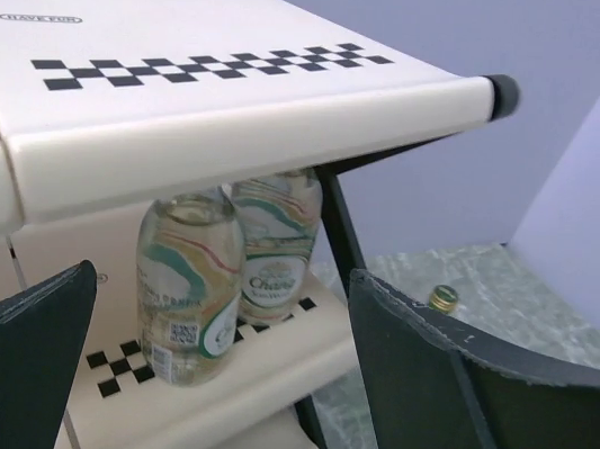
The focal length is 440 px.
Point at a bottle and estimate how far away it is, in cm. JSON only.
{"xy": [190, 243], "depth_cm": 23.4}
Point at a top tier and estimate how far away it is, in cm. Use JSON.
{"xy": [131, 91], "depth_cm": 16.8}
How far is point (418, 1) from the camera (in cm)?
54.0
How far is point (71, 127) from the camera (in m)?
0.136
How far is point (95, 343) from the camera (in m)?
0.317
